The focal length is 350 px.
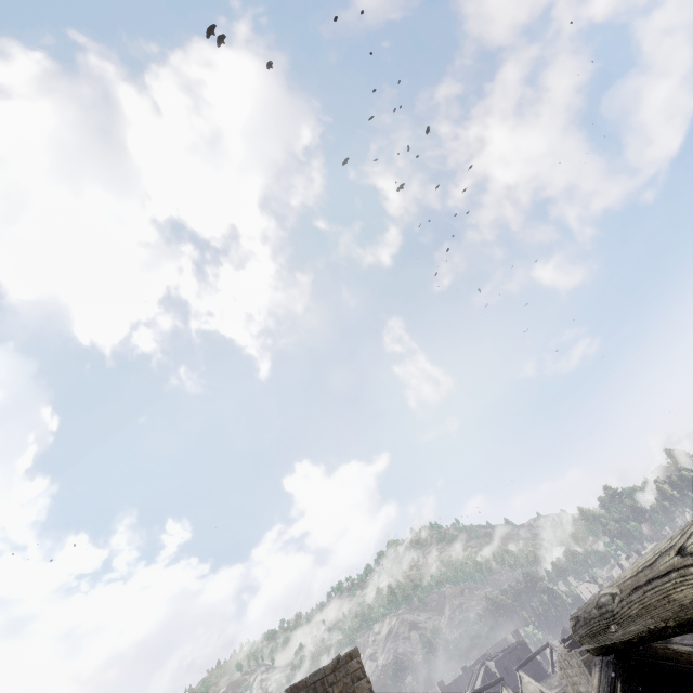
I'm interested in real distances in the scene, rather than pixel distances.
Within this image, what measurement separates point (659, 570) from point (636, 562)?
459mm

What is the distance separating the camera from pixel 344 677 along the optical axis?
17.4 meters

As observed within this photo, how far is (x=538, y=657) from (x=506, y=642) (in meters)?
9.82

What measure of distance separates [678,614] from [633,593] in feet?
1.22

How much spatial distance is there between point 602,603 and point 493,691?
6814 centimetres

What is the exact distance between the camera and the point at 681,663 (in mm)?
3211

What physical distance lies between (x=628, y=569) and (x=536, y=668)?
215 ft

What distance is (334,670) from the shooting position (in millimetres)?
17609

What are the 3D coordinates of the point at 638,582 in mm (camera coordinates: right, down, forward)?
(2097, 1693, 2490)

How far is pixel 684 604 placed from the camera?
2.11 meters

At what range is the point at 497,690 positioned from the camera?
162 ft

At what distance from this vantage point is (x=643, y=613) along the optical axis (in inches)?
99.0

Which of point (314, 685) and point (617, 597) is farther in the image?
point (314, 685)

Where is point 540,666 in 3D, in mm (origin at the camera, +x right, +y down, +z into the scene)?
(27731, 45652, 49438)

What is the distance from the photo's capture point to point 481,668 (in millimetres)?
50656

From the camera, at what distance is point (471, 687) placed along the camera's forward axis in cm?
4931

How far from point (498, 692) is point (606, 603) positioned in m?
65.8

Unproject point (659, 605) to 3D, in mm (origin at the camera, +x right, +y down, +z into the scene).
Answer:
(2099, 1737, 2320)

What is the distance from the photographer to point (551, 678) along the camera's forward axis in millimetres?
35719
